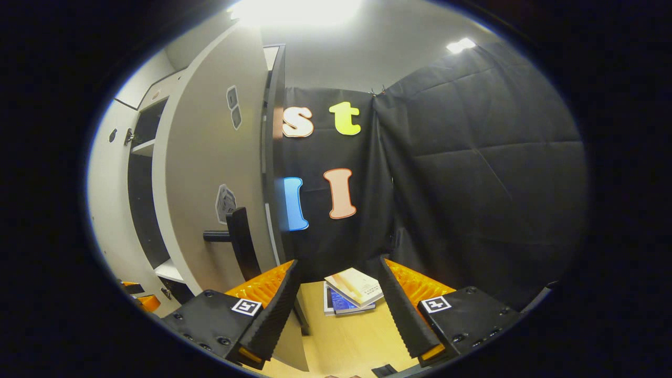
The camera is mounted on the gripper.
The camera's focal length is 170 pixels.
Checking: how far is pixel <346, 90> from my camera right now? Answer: From the lens, pixel <346, 90> is about 39.5 inches away.
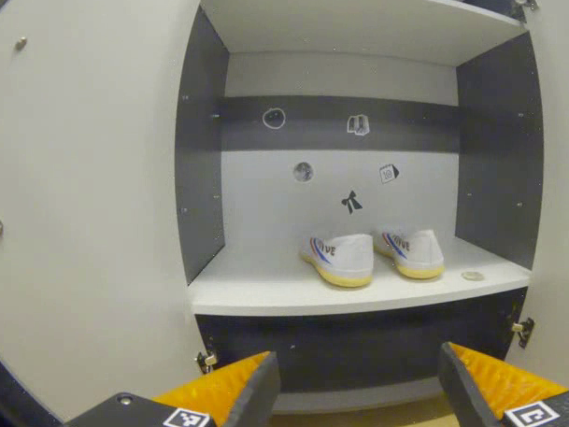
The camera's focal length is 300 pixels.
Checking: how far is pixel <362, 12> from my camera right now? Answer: From the lens, pixel <362, 12> is about 14.2 inches away.
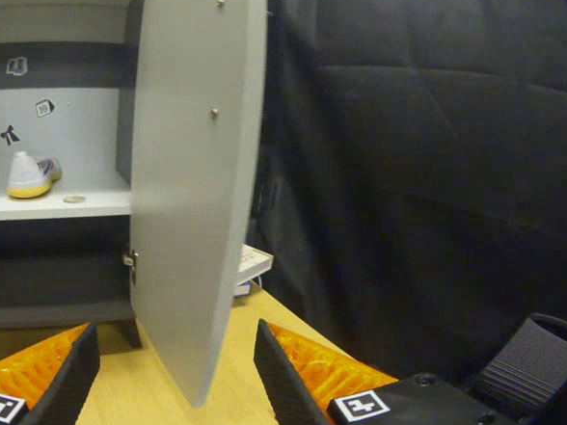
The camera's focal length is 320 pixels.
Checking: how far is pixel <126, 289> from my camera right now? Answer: From the lens, pixel <126, 289> is about 18.3 inches away.
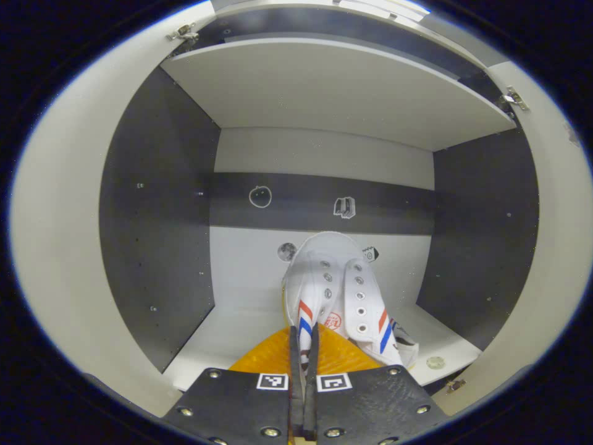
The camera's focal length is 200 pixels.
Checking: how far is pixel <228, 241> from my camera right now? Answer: From the lens, pixel <228, 241> is about 16.0 inches away.
